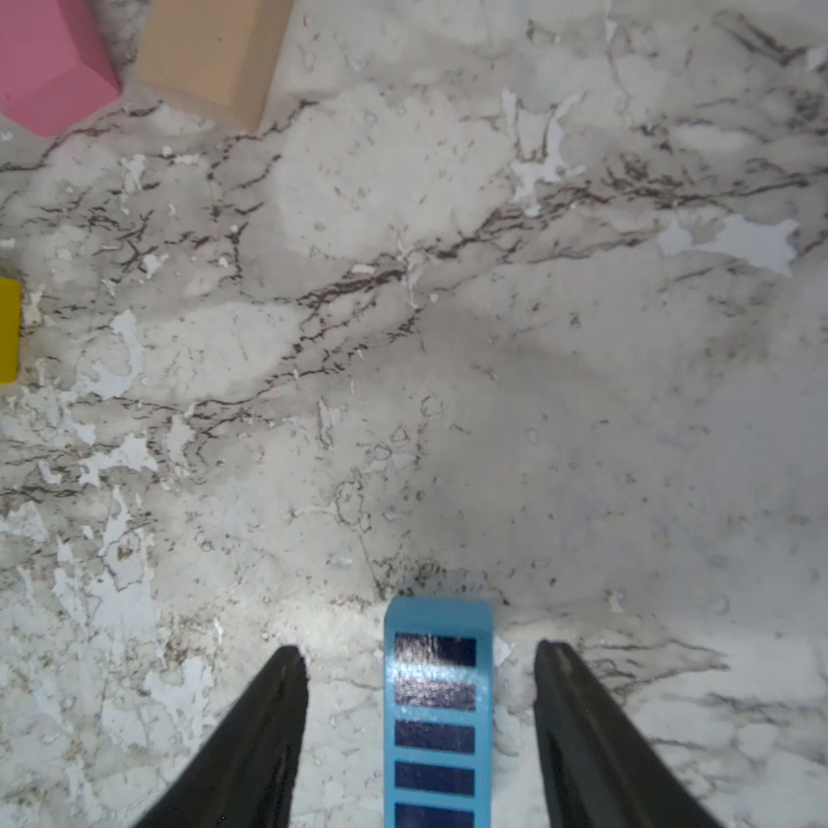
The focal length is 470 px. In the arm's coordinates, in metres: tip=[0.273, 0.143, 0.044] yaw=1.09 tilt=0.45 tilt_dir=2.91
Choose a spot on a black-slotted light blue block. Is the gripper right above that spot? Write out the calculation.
Black-slotted light blue block: pixel (436, 716)
Spot straight below the gripper: (422, 631)
Gap right in the picture ≈ 0.004 m
Gap up in the picture ≈ -0.021 m
Picture right, in the arm's axes = (cos(yaw), sin(yaw)) = (cos(1.09), sin(1.09)) = (0.462, 0.887)
Picture up, in the arm's axes = (-sin(yaw), cos(yaw)) = (-0.887, 0.462)
Move = gap right × picture right + gap up × picture up = 0.004 × (0.462, 0.887) + (-0.021) × (-0.887, 0.462) = (0.020, -0.006) m
Target = tip + move = (0.273, 0.143) + (0.020, -0.006) = (0.293, 0.137) m
Distance to move = √(0.020² + (-0.006)²) = 0.021 m
Lined up (within 0.02 m)? 0.021 ≥ 0.02, so no
